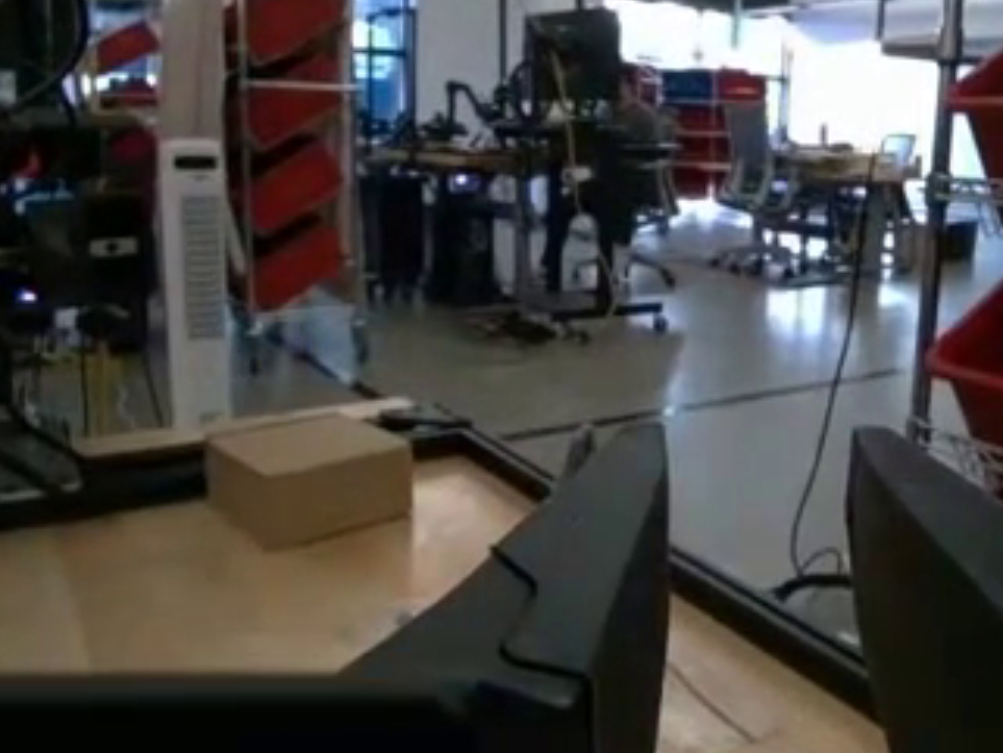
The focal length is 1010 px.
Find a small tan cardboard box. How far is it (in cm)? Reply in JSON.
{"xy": [307, 476], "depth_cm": 65.2}
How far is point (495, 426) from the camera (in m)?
3.527
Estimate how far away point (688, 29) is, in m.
6.225
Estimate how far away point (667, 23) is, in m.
6.202
